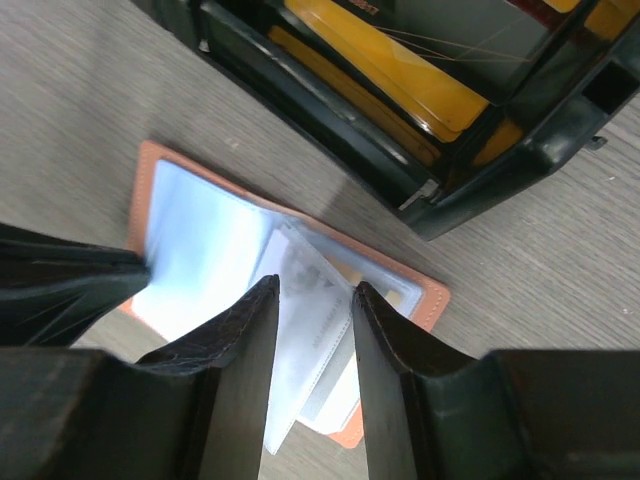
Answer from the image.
The separation between the fingertips and the wallet measures 6.7 cm.
The distance from the fingertips to the tan leather @ x=430, y=309 is 5.7 cm.
